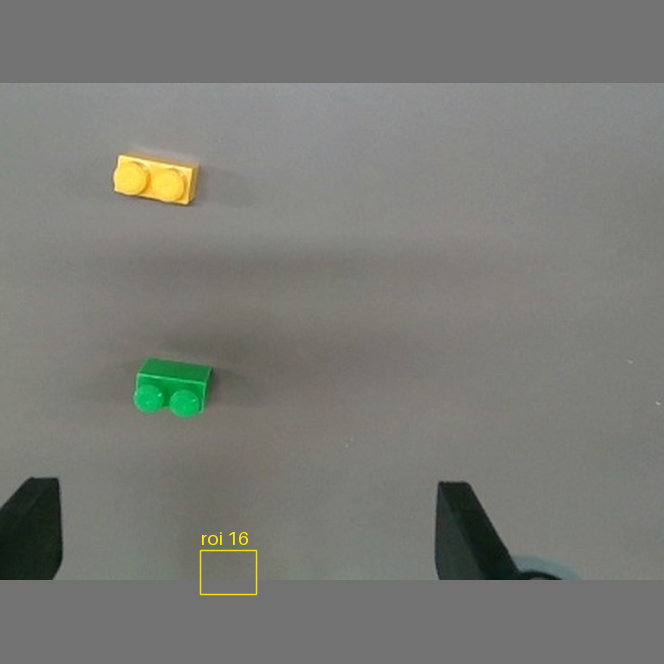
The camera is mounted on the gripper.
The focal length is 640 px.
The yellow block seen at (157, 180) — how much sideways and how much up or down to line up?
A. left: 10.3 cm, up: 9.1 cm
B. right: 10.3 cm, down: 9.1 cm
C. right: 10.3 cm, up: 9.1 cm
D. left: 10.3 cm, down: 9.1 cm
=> A
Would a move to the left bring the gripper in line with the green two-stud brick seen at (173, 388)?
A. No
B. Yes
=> B
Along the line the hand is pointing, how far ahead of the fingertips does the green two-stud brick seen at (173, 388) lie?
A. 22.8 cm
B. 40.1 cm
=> B
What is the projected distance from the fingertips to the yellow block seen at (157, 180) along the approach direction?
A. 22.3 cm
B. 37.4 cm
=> B
